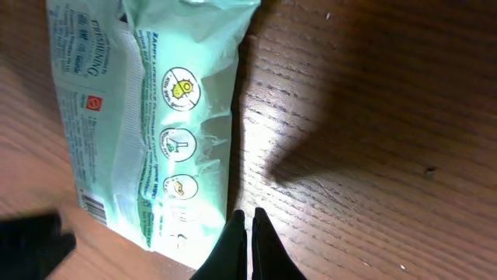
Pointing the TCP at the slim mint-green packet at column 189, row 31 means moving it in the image up.
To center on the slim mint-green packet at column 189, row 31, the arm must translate left.
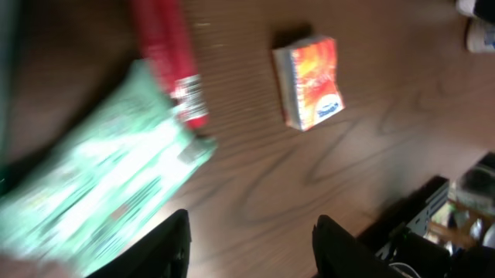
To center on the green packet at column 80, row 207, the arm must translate left.
